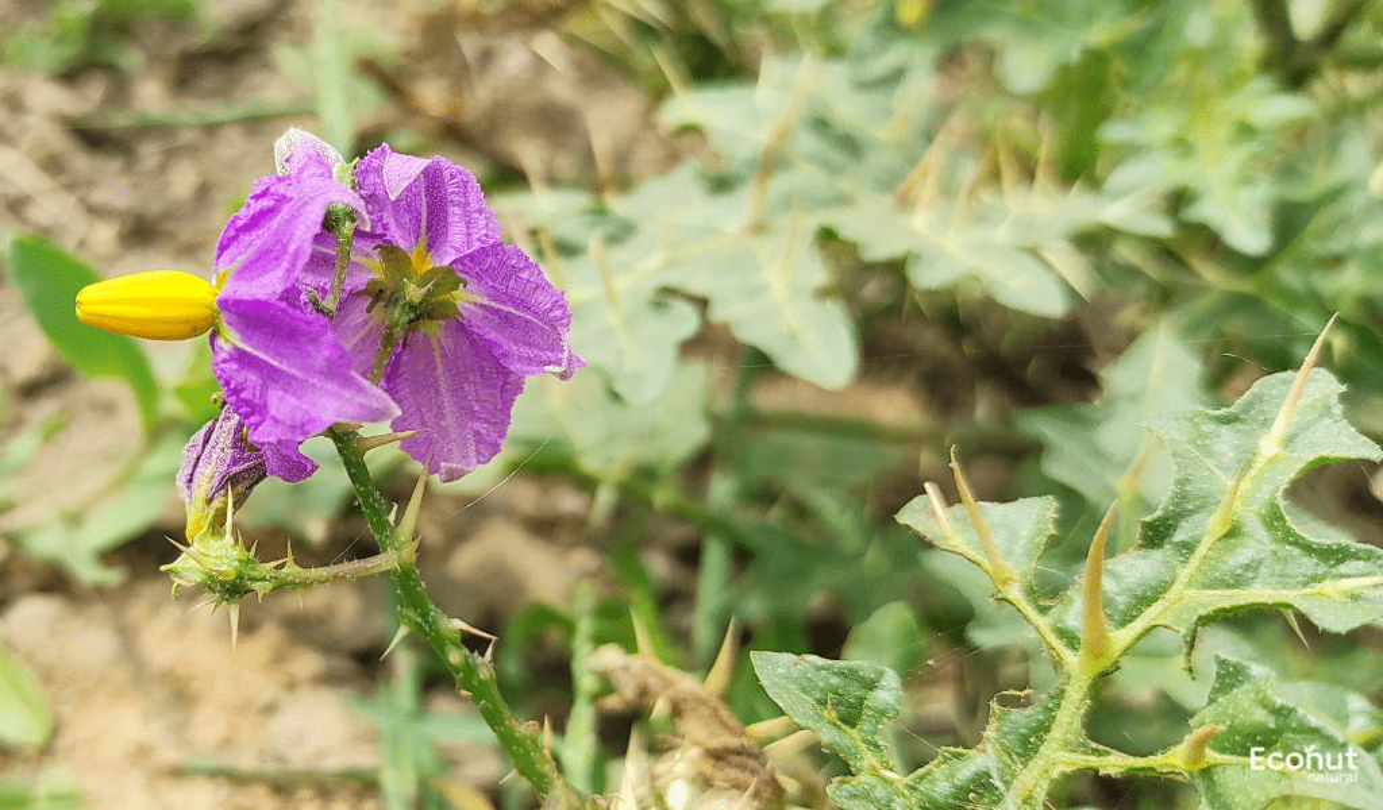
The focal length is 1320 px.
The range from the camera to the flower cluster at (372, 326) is 8 cm.
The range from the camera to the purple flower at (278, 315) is 8 cm.
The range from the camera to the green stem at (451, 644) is 8 cm.
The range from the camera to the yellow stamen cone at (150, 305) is 8 cm.
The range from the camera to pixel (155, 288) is 8 cm.
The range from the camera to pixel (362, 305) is 8 cm.
